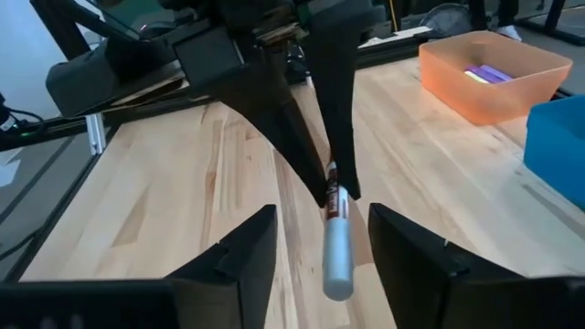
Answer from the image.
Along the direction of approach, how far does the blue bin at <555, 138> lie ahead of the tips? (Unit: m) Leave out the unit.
0.190
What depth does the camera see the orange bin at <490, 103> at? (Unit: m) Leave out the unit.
0.395
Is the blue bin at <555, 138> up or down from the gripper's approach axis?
down
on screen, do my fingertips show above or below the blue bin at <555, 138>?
below
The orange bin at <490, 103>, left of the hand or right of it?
right
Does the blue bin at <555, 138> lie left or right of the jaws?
right
